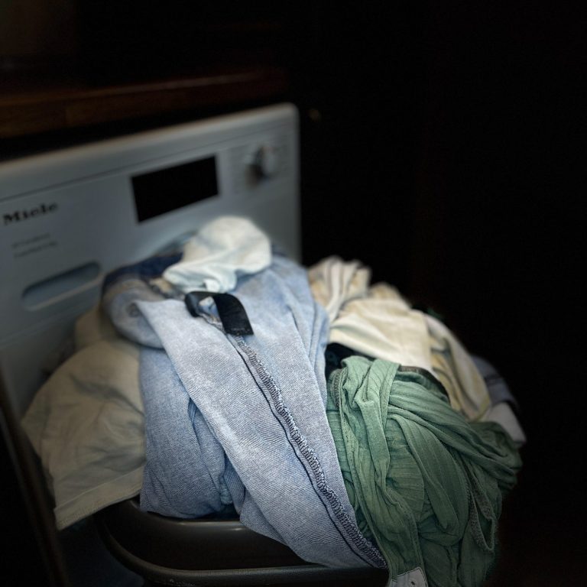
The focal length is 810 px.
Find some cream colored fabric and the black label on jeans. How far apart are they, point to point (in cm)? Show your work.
Cream colored fabric: pixel (91, 423), depth ≈ 108.4 cm
Black label on jeans: pixel (225, 311), depth ≈ 112.1 cm
Offset across the image ≈ 22.9 cm
Depth offset = 112.1 - 108.4 = 3.7 cm
Total distance = √(offset across the image² + depth offset²) = √(22.9² + 3.7²) = 23.2 cm
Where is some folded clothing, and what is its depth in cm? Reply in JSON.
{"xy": [419, 471], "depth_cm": 98.7}
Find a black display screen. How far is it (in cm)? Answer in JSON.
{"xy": [174, 187], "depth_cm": 137.1}
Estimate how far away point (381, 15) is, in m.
1.540
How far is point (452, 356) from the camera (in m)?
1.223
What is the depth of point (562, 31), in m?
1.316
